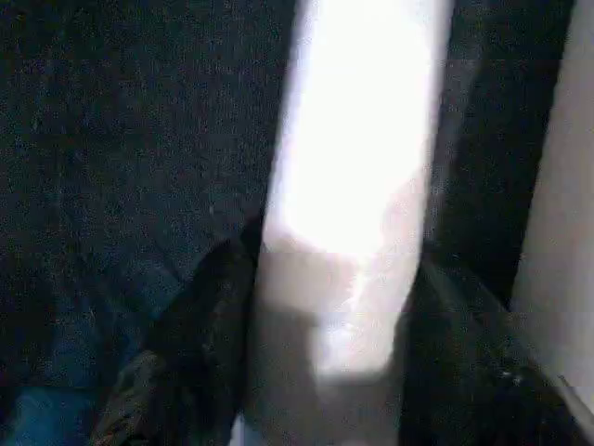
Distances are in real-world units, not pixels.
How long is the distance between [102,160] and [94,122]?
0.52 inches

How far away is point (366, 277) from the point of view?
0.081m

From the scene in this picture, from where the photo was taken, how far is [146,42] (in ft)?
0.392

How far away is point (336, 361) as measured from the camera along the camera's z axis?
0.080 m

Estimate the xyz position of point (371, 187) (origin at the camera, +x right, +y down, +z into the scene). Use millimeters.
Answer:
(17, -9, 82)

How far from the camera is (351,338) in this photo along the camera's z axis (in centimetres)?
8.0

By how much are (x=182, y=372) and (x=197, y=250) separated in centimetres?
6.2

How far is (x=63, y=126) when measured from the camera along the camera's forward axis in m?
0.122

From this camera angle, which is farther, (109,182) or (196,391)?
(109,182)

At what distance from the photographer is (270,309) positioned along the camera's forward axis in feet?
0.279

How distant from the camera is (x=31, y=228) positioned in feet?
0.406

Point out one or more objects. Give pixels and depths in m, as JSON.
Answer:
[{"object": "leg", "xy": [358, 186], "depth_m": 0.082}]

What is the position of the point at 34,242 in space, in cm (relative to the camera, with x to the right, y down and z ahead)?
(-8.9, 0.6, 12.4)

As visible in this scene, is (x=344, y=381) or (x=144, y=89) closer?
(x=344, y=381)

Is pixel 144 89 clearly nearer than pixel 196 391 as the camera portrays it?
No

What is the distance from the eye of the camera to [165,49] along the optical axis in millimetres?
119

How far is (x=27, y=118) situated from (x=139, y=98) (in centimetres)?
4.0
